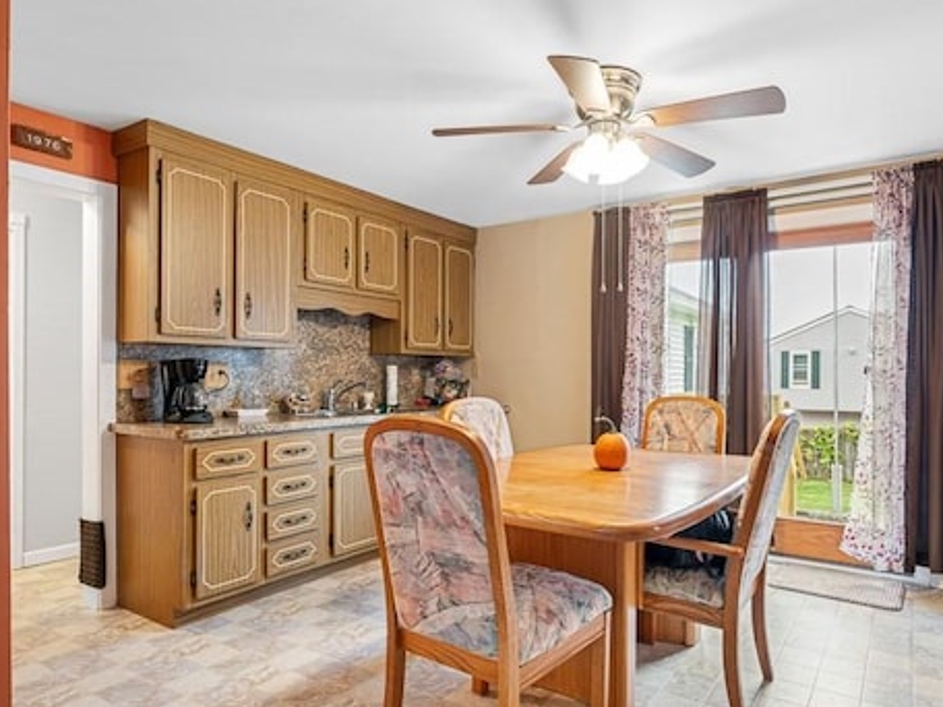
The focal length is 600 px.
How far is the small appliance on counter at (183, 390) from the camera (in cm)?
306.8
